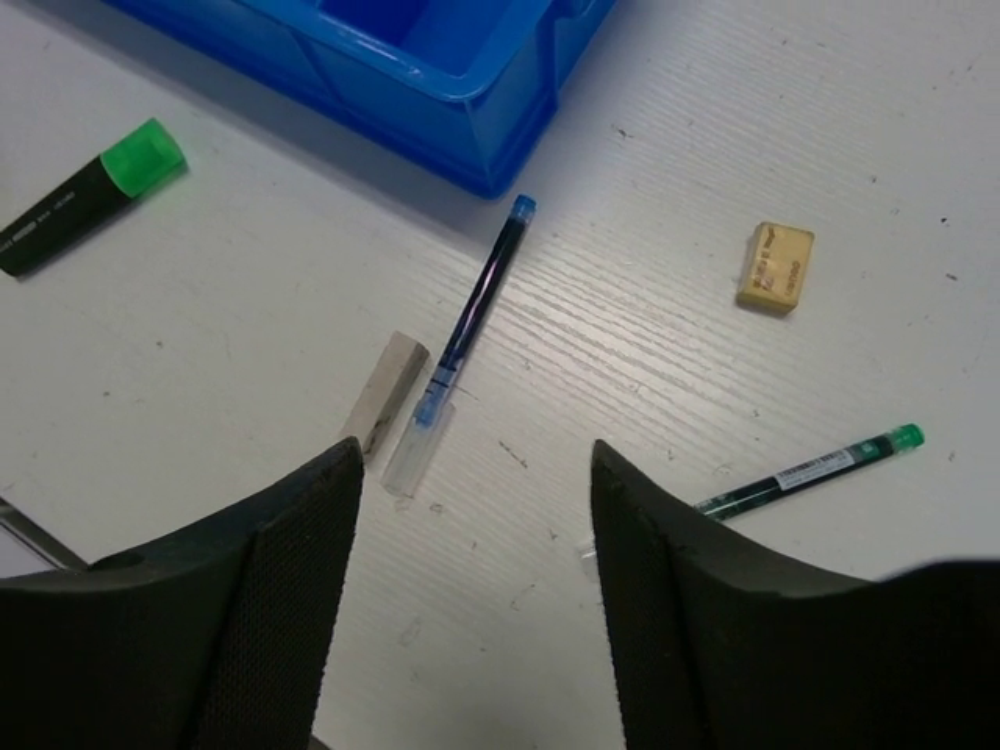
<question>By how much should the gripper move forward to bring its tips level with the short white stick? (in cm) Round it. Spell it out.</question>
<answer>eight centimetres</answer>
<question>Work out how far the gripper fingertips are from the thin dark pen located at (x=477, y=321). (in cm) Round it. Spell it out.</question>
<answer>thirteen centimetres</answer>
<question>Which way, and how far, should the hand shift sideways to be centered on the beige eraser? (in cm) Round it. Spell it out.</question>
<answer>twelve centimetres to the right</answer>
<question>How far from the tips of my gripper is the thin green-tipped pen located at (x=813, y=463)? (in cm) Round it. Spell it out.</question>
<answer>sixteen centimetres</answer>
